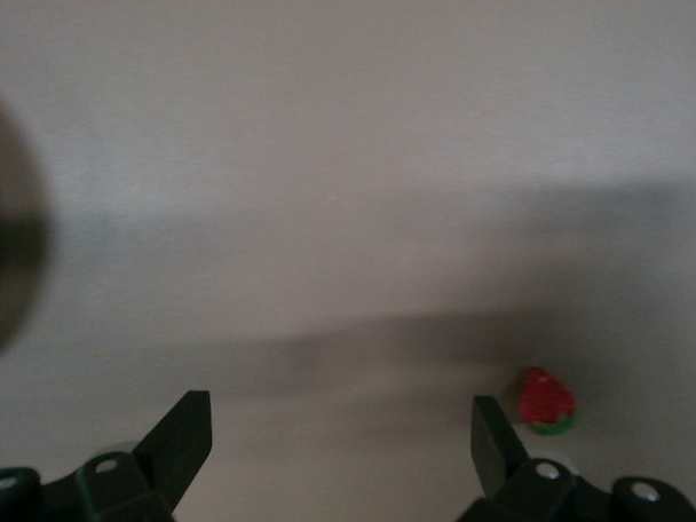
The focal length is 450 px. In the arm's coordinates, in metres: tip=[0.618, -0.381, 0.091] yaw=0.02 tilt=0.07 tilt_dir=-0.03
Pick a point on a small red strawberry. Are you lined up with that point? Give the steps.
Small red strawberry: pixel (547, 406)
Going straight down, the gripper lands at: (341, 345)
Error right in the image: about 0.114 m
Error up in the image: about -0.034 m
Image right, in the arm's axes = (cos(yaw), sin(yaw)) = (cos(0.02), sin(0.02)) = (1.000, 0.020)
Image up, in the arm's axes = (-sin(yaw), cos(yaw)) = (-0.020, 1.000)
Move = error right * image right + error up * image up = 0.114 * (1.000, 0.020) + (-0.034) * (-0.020, 1.000) = (0.115, -0.032) m
Target = tip + move = (0.618, -0.381) + (0.115, -0.032) = (0.733, -0.413) m
Distance to move = sqrt(0.115^2 + (-0.032)^2) = 0.119 m
Lined up (within 0.02 m)? 0.119 >= 0.02, so no
